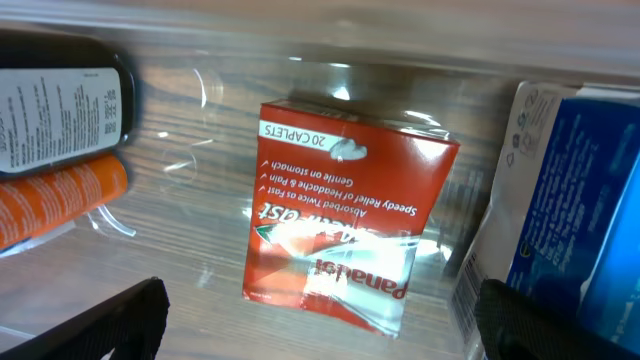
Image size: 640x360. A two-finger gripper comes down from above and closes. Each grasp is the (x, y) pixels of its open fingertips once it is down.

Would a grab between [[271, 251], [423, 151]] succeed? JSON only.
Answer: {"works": false, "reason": "too_narrow"}

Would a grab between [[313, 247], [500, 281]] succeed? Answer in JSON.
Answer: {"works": false, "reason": "finger_hits_object"}

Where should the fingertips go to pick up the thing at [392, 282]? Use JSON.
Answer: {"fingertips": [[249, 179], [436, 220]]}

